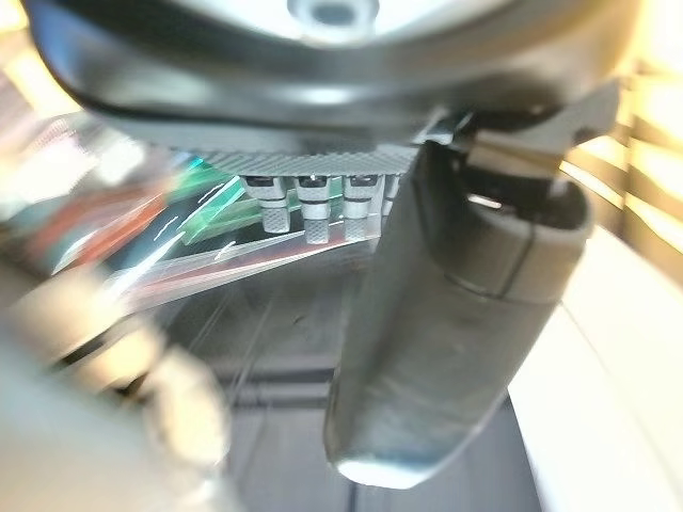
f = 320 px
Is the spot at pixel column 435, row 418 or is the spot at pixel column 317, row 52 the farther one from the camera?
the spot at pixel column 435, row 418
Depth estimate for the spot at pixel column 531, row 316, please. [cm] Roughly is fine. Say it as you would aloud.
six centimetres
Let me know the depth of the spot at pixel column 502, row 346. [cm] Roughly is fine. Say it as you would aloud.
six centimetres
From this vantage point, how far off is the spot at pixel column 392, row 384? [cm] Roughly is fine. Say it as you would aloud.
seven centimetres
